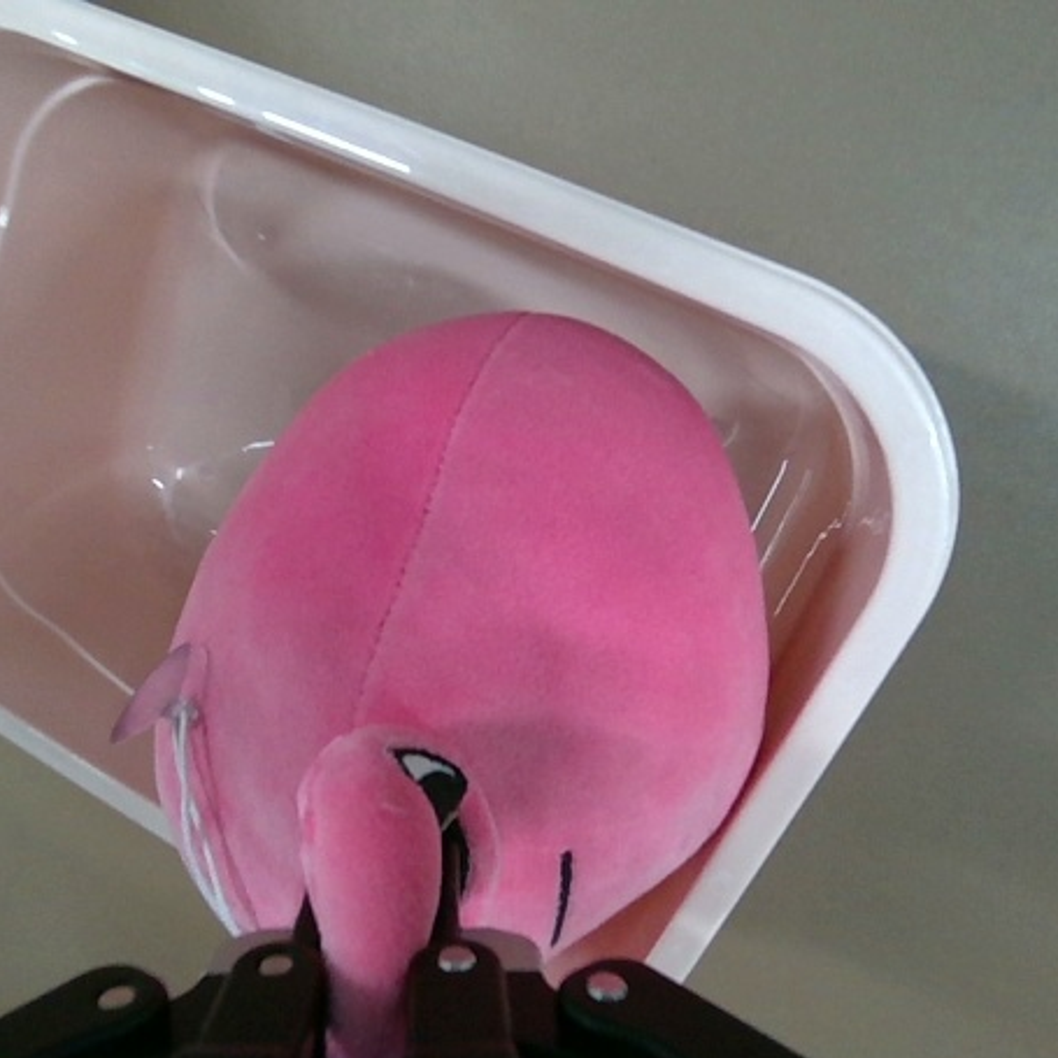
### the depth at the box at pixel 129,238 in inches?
14.6 inches

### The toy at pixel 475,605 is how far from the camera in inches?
6.5 inches

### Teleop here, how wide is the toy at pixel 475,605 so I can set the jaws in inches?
5.6 inches

